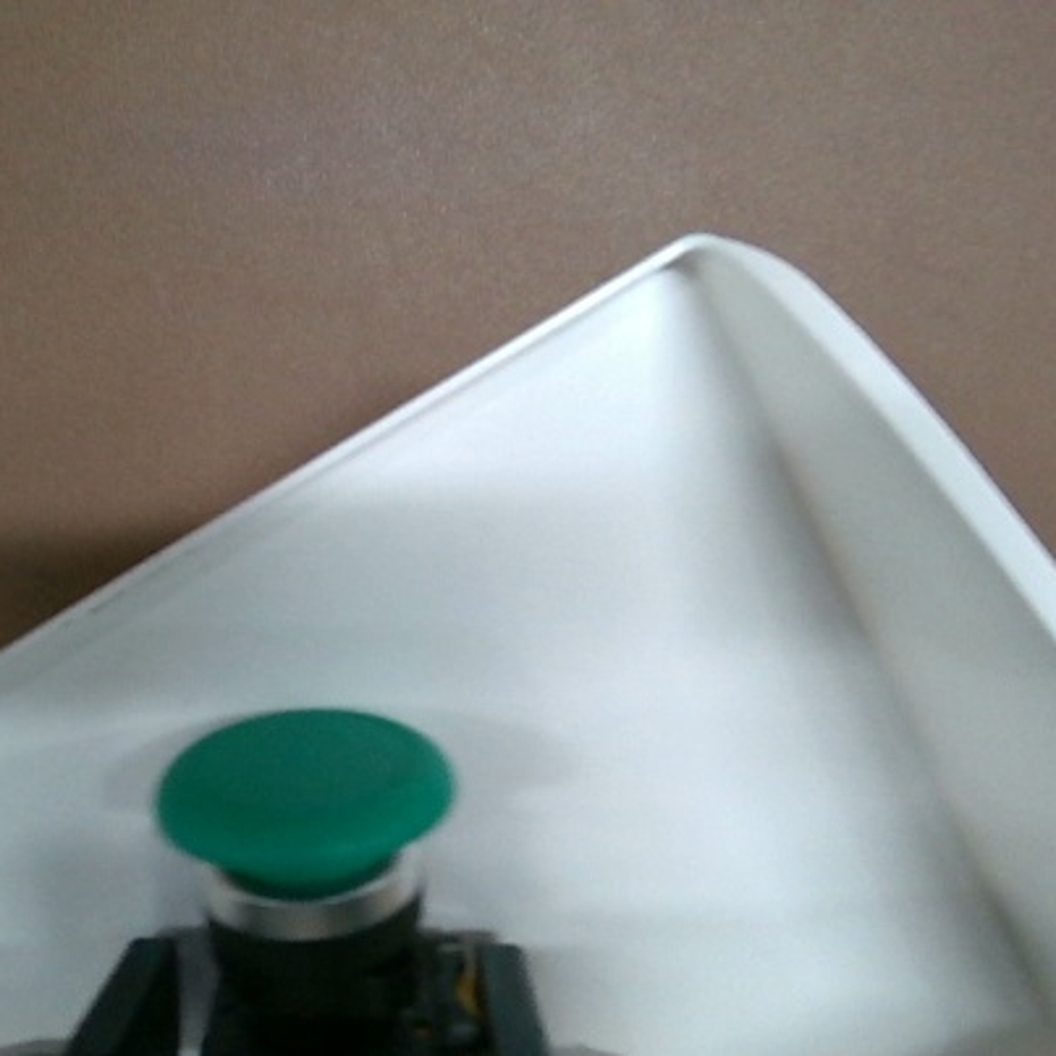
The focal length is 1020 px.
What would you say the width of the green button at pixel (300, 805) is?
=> The breadth of the green button at pixel (300, 805) is about 4.0 cm.
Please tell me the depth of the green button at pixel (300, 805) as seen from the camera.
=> The green button at pixel (300, 805) has a depth from the camera of 13.9 cm.
